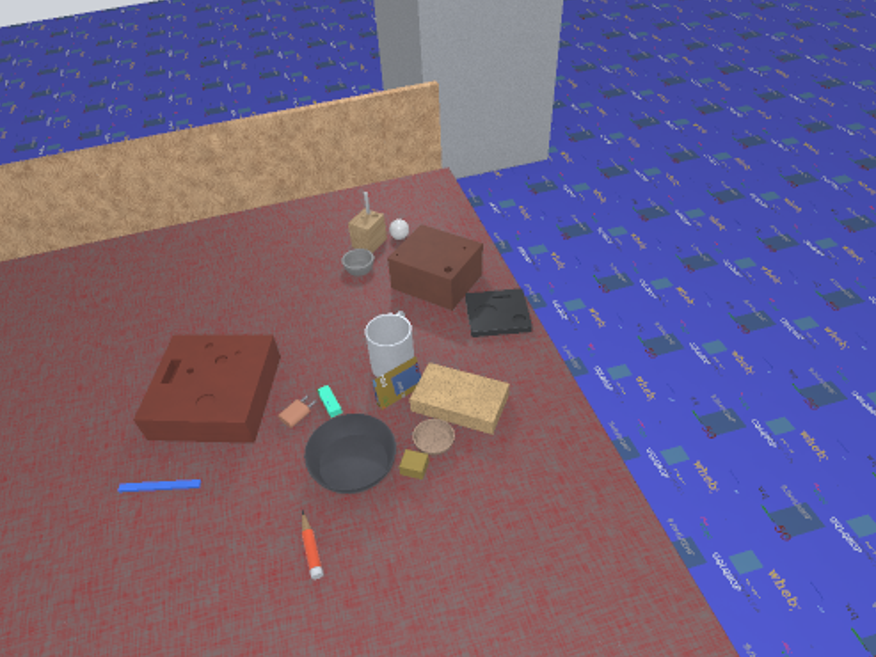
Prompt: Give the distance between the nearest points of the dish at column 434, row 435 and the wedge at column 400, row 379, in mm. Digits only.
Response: 76

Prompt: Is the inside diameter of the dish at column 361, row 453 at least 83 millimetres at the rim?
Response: Yes

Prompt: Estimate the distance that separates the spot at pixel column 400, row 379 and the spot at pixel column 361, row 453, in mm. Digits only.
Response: 145

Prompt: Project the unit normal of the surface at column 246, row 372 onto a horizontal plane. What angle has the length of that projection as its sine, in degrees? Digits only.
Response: 0

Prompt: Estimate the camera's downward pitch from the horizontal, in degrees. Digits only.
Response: 44

